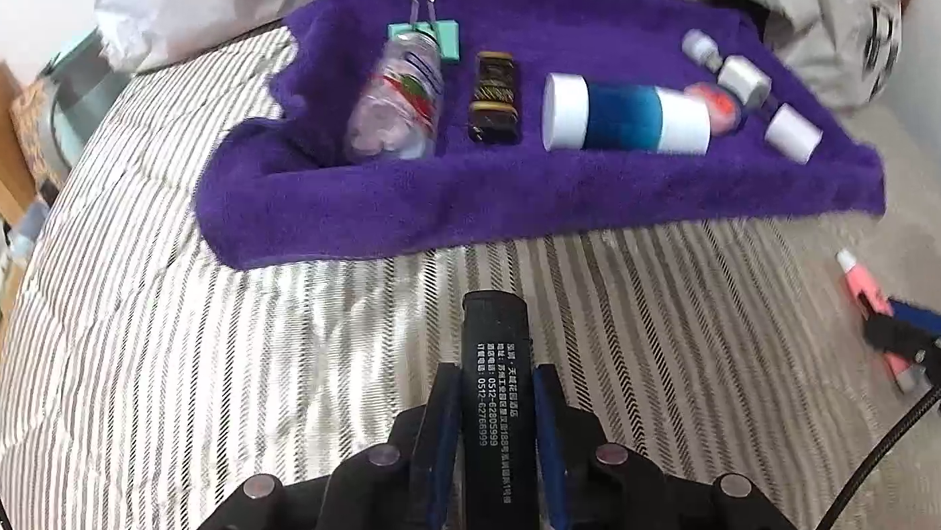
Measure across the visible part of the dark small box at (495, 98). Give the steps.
Actual size ~ 2.2 cm
Endpoints: (472, 98), (517, 98)
Size in pixels = 517 - 472 = 45 px
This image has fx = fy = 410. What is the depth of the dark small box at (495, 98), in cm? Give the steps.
Depth = focal length * actual size / size in pixels = 410 * 2.2 / 45 = 20.0 cm
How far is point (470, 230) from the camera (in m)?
0.150
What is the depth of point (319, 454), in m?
0.114
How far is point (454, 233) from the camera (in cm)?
15.0
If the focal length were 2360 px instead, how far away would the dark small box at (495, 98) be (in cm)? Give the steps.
Depth = focal length * actual size / size in pixels = 2360 * 2.2 / 45 = 115.4 cm
